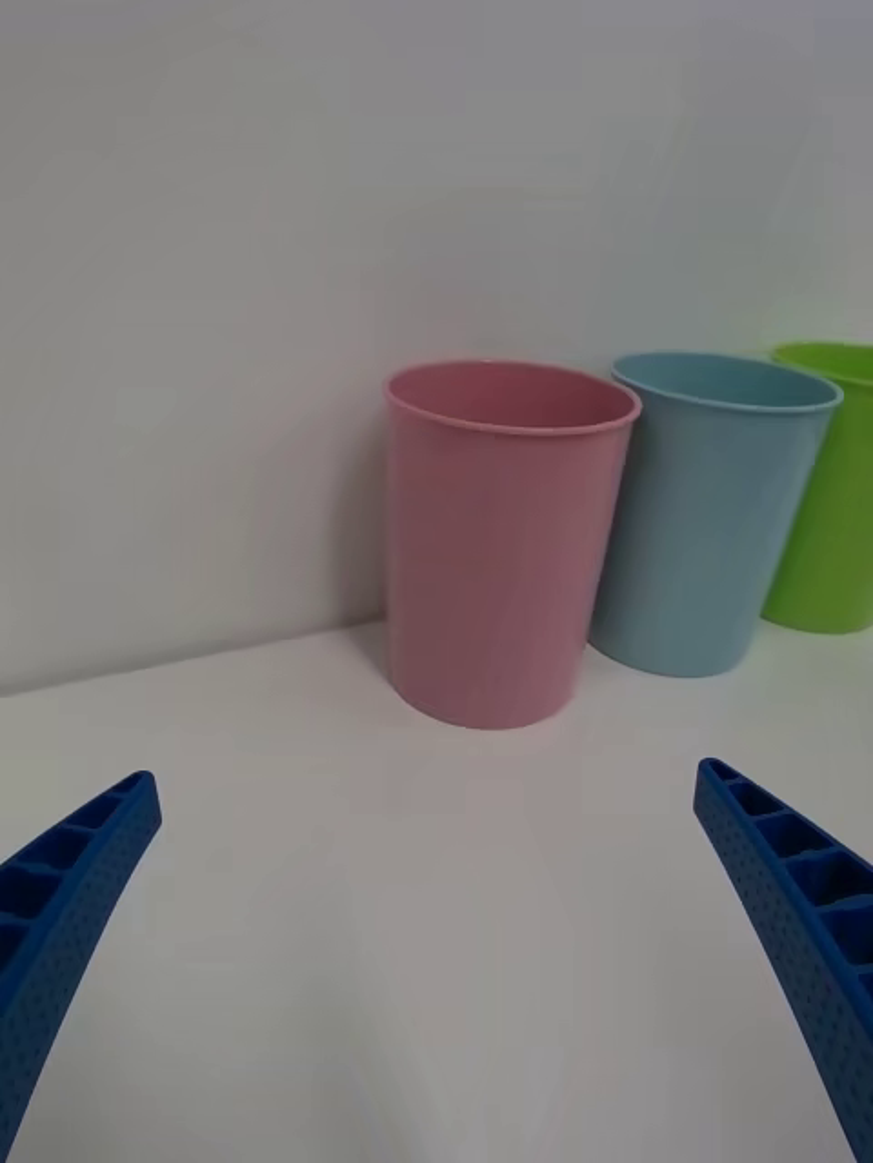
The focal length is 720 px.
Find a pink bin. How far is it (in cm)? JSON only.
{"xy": [501, 511], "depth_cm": 42.2}
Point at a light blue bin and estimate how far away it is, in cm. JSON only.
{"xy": [713, 478], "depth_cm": 48.5}
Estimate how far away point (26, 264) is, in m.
0.411
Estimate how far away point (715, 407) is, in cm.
46.1
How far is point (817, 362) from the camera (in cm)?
65.3
